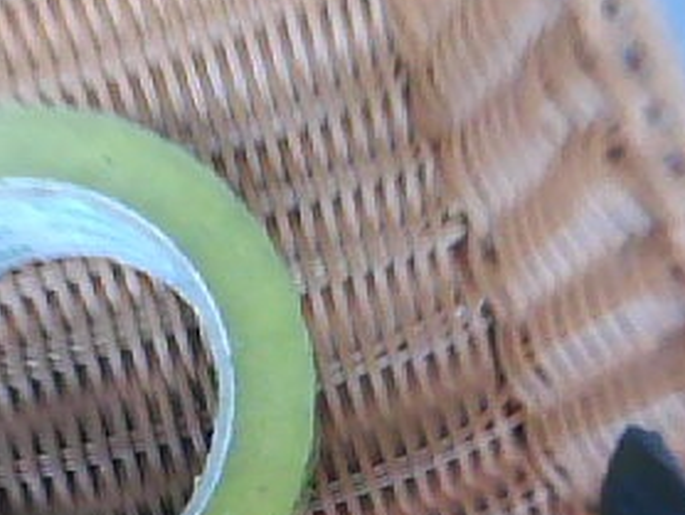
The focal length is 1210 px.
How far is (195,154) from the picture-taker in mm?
286

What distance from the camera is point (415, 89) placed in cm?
28.7

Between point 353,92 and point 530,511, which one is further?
point 353,92

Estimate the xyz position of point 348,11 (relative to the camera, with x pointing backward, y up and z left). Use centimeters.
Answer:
(-29.2, 5.9, -0.1)

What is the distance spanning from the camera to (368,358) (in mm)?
275

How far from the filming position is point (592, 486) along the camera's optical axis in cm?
25.8

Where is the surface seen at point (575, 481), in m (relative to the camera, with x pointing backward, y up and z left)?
(-0.261, -0.049, -0.050)

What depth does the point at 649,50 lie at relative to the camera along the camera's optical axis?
9.22 inches

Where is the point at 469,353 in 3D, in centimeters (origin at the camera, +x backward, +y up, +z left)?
(-27.5, -2.2, -2.9)

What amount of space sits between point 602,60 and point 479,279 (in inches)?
2.43

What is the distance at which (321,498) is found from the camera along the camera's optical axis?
0.877ft

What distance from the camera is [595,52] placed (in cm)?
23.6

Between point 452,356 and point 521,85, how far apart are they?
63 mm

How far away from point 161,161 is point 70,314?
0.208 ft

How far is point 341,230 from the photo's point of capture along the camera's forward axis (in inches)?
11.11

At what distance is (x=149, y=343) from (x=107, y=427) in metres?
0.021

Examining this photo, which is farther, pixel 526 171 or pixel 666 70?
pixel 526 171

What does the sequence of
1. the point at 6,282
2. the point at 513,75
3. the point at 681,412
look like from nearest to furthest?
the point at 681,412
the point at 513,75
the point at 6,282

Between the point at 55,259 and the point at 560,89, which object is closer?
the point at 560,89

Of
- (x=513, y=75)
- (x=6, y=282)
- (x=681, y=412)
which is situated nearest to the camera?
(x=681, y=412)

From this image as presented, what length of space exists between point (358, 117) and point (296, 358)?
8.5 cm

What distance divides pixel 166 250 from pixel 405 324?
6.9 cm

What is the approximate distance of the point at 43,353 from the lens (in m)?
0.275
